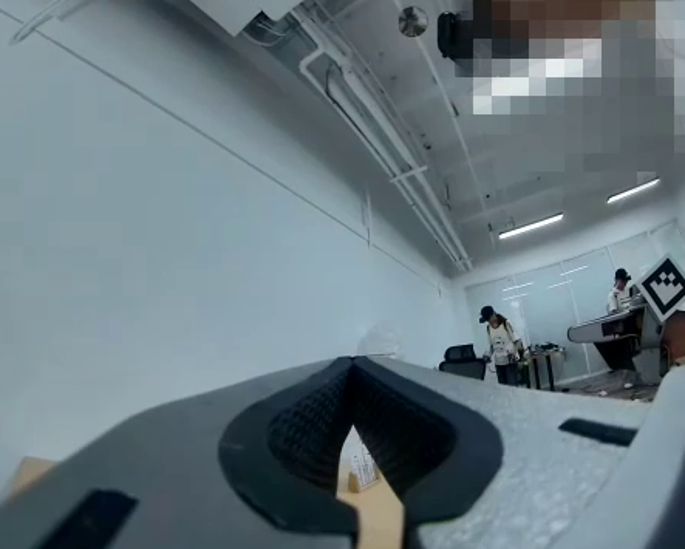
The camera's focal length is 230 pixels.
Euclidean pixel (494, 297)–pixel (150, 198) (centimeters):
557
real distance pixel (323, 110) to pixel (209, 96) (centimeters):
125
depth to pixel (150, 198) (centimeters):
74
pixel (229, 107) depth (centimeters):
112
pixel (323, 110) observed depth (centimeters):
193
